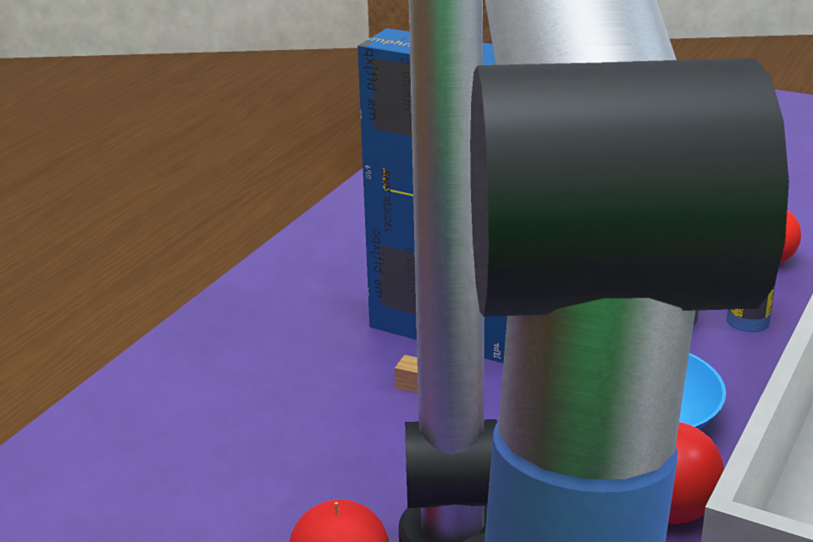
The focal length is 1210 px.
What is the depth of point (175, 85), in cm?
362.7
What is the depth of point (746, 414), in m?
1.091
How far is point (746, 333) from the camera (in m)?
1.210
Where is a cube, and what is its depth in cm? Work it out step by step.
Location: (406, 374)
Edge pixels: (405, 355), (406, 390)
Apparent span = √((406 - 405)² + (390 - 355)²) = 35 px
Physical span ≈ 3.3 cm
Distance = focal length · physical span / apparent span = 1210 · 3.3 / 35 = 114.1 cm
